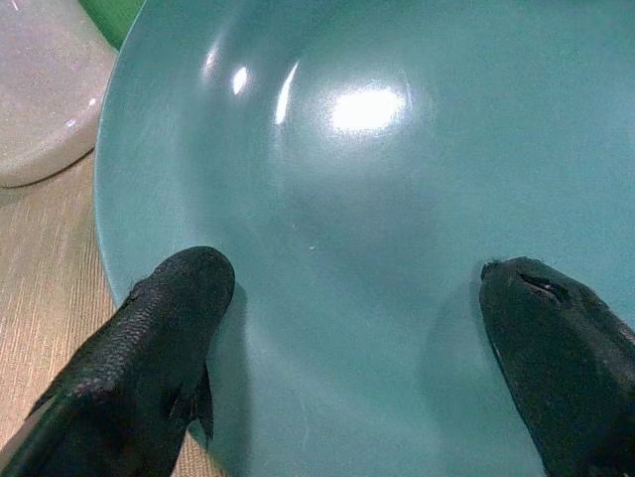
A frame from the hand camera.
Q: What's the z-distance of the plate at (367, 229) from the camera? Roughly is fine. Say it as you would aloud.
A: eleven centimetres
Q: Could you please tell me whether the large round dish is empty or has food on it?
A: It is empty.
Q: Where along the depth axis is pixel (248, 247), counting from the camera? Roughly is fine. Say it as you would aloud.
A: eleven centimetres
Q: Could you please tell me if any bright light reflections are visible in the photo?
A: Yes, bright light reflections are visible on the shiny dish.
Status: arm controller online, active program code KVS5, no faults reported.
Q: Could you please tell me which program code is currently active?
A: The active program code is KVS5.
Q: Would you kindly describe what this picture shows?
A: Two dark gripper fingers are positioned over a glossy teal plate on a light brown surface, with part of a pale dish and something green at the upper left.
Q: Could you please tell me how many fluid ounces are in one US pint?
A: There are 16 US fluid ounces in one US pint.
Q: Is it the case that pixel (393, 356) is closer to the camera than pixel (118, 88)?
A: yes
